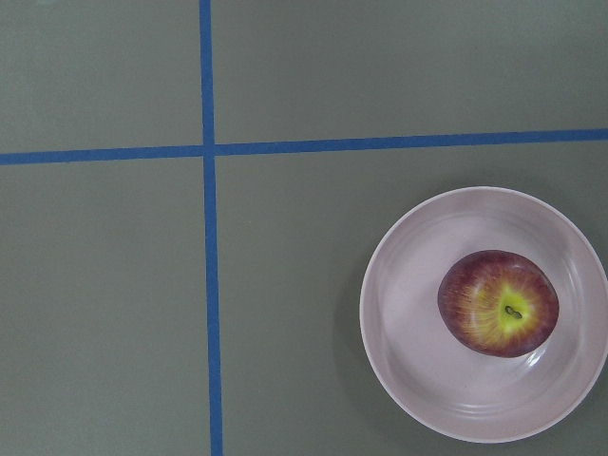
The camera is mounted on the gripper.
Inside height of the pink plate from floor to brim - 2.1 cm
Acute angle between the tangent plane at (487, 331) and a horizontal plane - 10°
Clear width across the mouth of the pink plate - 19.3 cm
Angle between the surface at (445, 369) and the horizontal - 1°
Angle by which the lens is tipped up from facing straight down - 4°
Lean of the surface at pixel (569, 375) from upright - 56°
